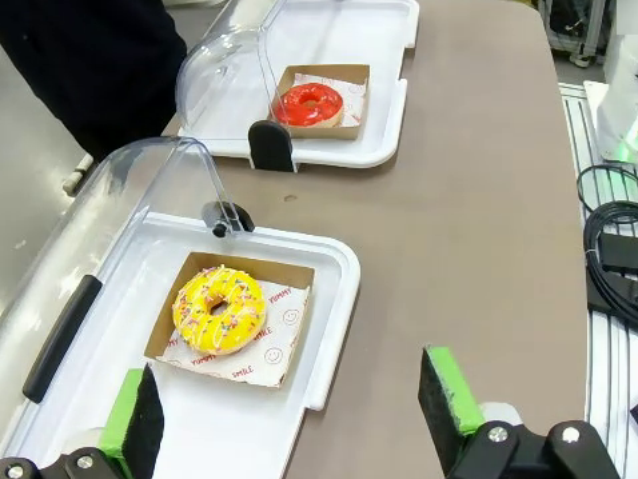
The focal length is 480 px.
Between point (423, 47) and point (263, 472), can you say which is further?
point (423, 47)

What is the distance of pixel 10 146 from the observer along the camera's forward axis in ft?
7.34

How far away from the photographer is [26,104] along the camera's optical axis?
2455mm

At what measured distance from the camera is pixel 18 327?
11.81 inches

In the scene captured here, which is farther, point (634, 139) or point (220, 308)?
point (634, 139)

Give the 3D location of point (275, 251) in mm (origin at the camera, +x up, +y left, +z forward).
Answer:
(-13, 46, 515)

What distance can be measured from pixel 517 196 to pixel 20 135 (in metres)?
2.60

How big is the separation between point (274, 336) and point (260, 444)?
0.359 ft

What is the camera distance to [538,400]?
0.41 metres

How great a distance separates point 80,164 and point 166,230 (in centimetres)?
175.6

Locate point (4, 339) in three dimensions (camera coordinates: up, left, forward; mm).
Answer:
(-76, 228, 297)

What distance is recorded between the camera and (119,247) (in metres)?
0.34

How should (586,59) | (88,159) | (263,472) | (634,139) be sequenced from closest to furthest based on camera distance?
(263,472), (634,139), (88,159), (586,59)

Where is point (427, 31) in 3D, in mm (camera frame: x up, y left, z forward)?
(366, -199, 791)

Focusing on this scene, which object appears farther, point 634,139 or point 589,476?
point 634,139

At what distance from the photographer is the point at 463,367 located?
0.44 meters

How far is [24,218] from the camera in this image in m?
1.89

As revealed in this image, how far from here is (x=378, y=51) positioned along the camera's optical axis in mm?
747

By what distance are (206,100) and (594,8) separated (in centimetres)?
225.6

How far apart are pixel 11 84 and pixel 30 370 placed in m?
3.23

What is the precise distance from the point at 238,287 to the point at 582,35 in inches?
98.74

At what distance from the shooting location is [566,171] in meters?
0.57

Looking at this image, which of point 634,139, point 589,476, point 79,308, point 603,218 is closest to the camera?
point 589,476
